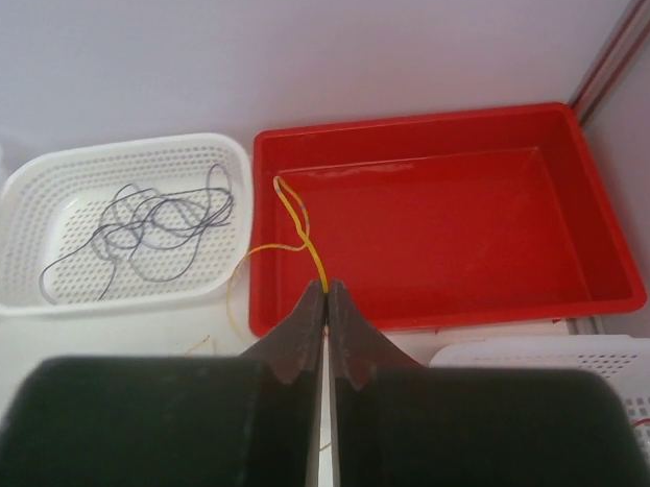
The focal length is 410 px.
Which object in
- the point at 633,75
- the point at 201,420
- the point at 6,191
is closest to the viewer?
the point at 201,420

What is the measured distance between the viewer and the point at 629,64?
46.8 cm

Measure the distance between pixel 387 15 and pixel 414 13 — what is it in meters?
0.03

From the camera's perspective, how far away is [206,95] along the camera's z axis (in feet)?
1.76

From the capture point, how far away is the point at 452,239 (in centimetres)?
55.5

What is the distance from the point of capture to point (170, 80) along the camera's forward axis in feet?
1.69

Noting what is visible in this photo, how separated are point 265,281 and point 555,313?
33.0 cm

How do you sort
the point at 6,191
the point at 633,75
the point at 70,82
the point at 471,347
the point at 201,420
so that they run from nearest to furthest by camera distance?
the point at 201,420
the point at 471,347
the point at 633,75
the point at 70,82
the point at 6,191

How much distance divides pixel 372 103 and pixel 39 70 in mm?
419

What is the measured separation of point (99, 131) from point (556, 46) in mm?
618

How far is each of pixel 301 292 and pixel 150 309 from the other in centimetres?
20.7

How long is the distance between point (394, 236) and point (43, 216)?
523mm

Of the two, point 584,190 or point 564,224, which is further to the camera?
point 564,224

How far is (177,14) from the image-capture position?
1.430 feet

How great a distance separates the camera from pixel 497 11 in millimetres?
440

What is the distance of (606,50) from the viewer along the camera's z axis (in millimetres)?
478

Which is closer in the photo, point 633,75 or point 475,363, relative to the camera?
point 475,363

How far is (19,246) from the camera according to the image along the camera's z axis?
22.34 inches

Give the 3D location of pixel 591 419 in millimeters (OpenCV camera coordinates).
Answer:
(21, 14, 31)

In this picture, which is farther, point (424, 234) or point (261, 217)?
point (424, 234)

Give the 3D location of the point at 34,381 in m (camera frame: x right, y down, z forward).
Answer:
(-0.024, 0.012, 0.034)

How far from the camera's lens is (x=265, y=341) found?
0.299ft

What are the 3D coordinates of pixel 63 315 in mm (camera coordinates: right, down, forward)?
(-365, 100, 563)
